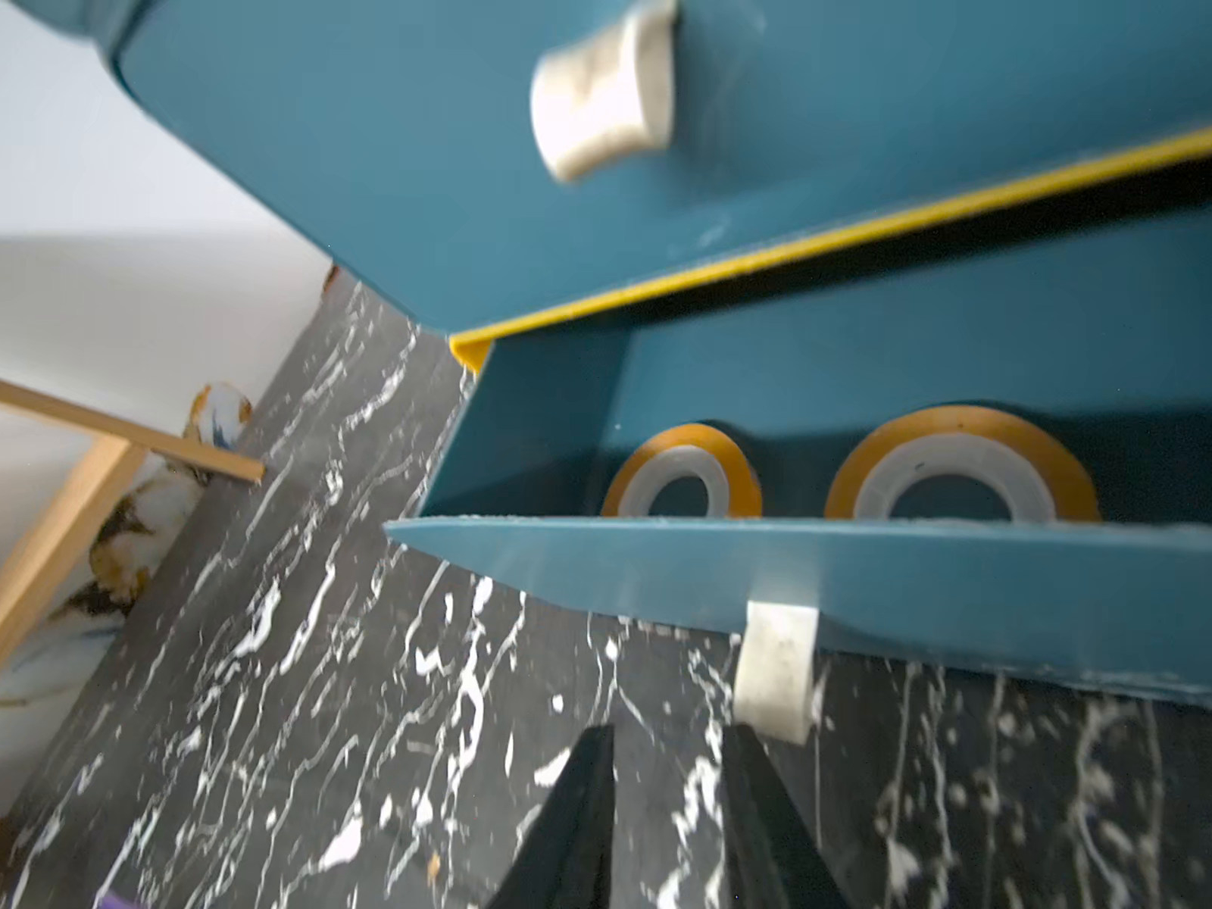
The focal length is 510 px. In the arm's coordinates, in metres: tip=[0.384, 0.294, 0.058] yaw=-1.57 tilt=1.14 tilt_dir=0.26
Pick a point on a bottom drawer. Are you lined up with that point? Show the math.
Bottom drawer: at (1192, 329)
Going straight down, the gripper lands at: (760, 773)
Offset right in the image ≈ 0.116 m
Offset up in the image ≈ 0.076 m
Image right, in the arm's axes = (cos(yaw), sin(yaw)) = (cos(-1.57), sin(-1.57)) = (0.001, -1.000)
Image up, in the arm's axes = (-sin(yaw), cos(yaw)) = (1.000, 0.001)
Move = offset right × image right + offset up × image up = 0.116 × (0.001, -1.000) + 0.076 × (1.000, 0.001) = (0.076, -0.116) m
Target = tip + move = (0.384, 0.294) + (0.076, -0.116) = (0.460, 0.178) m
Distance to move = √(0.076² + (-0.116)²) = 0.139 m
Lined up (within 0.02 m)? 0.139 ≥ 0.02, so no
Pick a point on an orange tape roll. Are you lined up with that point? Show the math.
Orange tape roll: at (692, 449)
Going straight down, the gripper lands at: (760, 773)
Offset right in the image ≈ -0.007 m
Offset up in the image ≈ 0.084 m
Image right, in the arm's axes = (cos(yaw), sin(yaw)) = (cos(-1.57), sin(-1.57)) = (0.001, -1.000)
Image up, in the arm's axes = (-sin(yaw), cos(yaw)) = (1.000, 0.001)
Move = offset right × image right + offset up × image up = -0.007 × (0.001, -1.000) + 0.084 × (1.000, 0.001) = (0.084, 0.007) m
Target = tip + move = (0.384, 0.294) + (0.084, 0.007) = (0.468, 0.301) m
Distance to move = √(0.084² + 0.007²) = 0.084 m
Lined up (within 0.02 m)? 0.084 ≥ 0.02, so no
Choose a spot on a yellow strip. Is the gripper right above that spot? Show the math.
Yellow strip: at (1167, 156)
Going straight down, the gripper lands at: (760, 773)
Offset right in the image ≈ 0.089 m
Offset up in the image ≈ 0.051 m
Image right, in the arm's axes = (cos(yaw), sin(yaw)) = (cos(-1.57), sin(-1.57)) = (0.001, -1.000)
Image up, in the arm's axes = (-sin(yaw), cos(yaw)) = (1.000, 0.001)
Move = offset right × image right + offset up × image up = 0.089 × (0.001, -1.000) + 0.051 × (1.000, 0.001) = (0.051, -0.089) m
Target = tip + move = (0.384, 0.294) + (0.051, -0.089) = (0.435, 0.205) m
Distance to move = √(0.051² + (-0.089)²) = 0.103 m
Lined up (within 0.02 m)? 0.103 ≥ 0.02, so no
